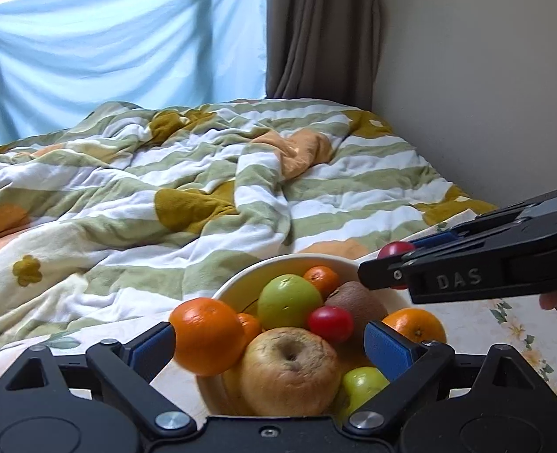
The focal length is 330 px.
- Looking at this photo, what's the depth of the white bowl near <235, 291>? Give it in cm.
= 27.4
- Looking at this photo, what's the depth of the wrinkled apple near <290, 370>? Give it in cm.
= 18.8
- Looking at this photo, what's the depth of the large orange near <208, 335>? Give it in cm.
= 19.4
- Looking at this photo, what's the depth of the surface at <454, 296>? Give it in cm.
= 11.3
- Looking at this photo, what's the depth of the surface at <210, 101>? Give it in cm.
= 133.3
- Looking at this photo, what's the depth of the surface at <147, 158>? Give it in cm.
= 84.7
